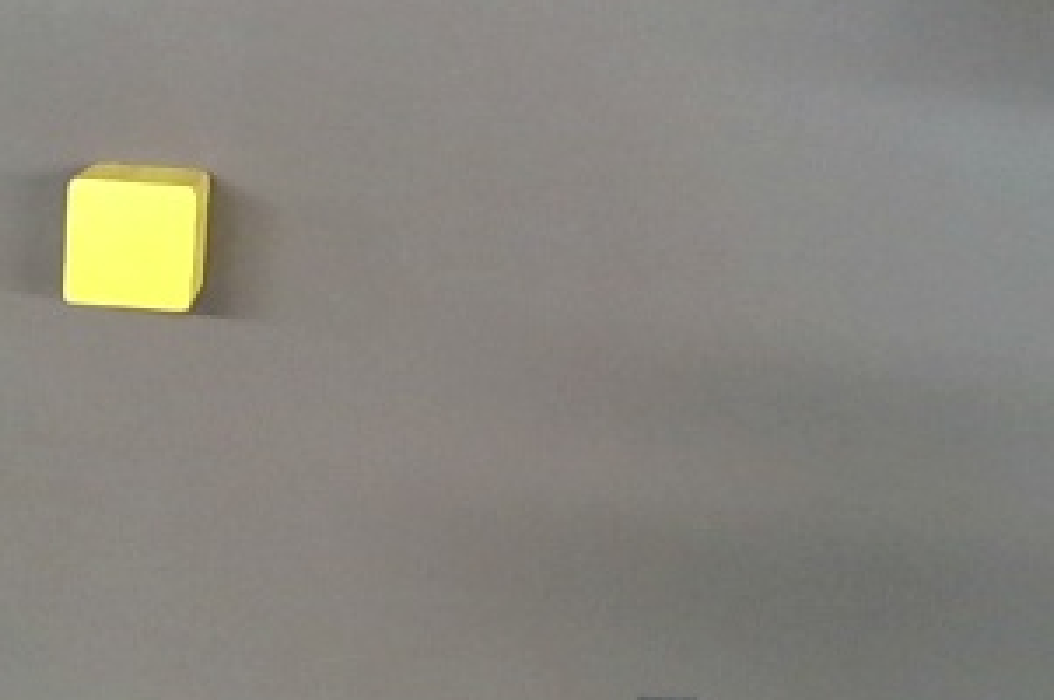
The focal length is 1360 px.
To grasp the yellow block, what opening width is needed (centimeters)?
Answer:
5.7 cm, roughly.
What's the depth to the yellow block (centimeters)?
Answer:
51.3 cm or so.
